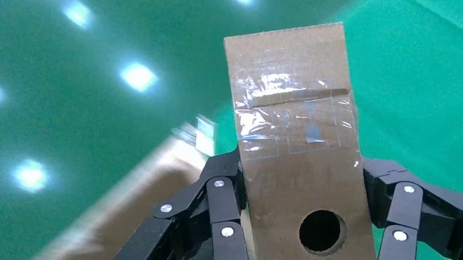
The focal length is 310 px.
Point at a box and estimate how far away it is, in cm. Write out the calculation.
Pixel: (294, 105)
Endpoints: (243, 167), (359, 151)
Apparent span = √((359 − 243)² + (167 − 151)²) = 117 px
Actual span ≈ 4.8 cm
Depth = focal length × actual span / apparent span = 310 × 4.8 / 117 = 12.7 cm
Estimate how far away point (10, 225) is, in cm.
55.8
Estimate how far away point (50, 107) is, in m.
0.601
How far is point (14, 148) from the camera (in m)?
0.588
